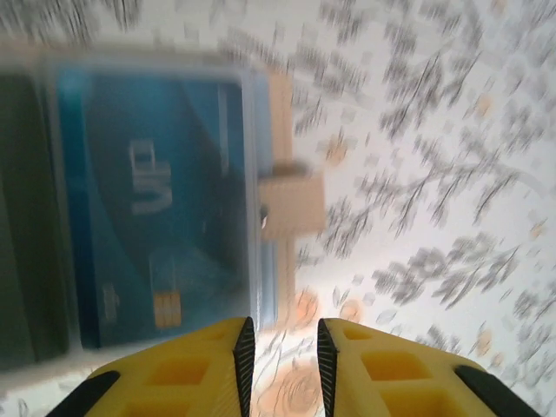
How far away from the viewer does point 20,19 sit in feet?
0.33

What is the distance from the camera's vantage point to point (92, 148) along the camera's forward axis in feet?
0.33

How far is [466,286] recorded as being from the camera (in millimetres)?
187

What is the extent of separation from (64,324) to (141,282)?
0.088ft

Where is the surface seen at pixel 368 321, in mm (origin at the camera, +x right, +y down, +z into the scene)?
(42, 54, 161)

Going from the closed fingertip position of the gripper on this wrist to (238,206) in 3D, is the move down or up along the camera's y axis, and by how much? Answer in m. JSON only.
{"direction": "up", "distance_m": 0.035}

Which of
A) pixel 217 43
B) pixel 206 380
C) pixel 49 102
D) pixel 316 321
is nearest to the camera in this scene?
pixel 206 380

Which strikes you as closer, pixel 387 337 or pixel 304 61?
pixel 387 337

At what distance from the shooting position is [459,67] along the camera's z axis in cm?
17.3

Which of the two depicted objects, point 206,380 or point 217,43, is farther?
point 217,43

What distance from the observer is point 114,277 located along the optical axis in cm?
10.6

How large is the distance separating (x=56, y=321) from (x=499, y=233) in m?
0.22

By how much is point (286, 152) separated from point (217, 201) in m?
0.04

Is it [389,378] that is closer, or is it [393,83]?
[389,378]

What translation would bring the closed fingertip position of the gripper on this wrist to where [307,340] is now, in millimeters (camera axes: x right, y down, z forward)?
(10, 24, 55)

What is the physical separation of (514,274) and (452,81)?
0.403 ft

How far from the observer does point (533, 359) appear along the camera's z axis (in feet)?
0.71

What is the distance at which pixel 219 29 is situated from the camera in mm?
124

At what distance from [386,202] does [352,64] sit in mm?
64

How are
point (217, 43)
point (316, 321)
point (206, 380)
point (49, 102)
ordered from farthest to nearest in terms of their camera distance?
point (316, 321) > point (217, 43) > point (49, 102) > point (206, 380)

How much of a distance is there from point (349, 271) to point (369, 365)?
8.9cm

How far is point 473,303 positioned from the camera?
0.19 metres

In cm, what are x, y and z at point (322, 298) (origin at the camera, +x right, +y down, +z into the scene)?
(1.8, 4.0, 15.0)

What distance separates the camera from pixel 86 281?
10.3 centimetres

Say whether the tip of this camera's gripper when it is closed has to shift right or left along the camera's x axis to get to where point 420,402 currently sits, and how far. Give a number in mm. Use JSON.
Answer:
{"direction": "right", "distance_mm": 22}

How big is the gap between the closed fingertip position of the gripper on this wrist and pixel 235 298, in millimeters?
33

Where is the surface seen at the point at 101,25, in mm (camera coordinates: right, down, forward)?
(-59, -60, 109)
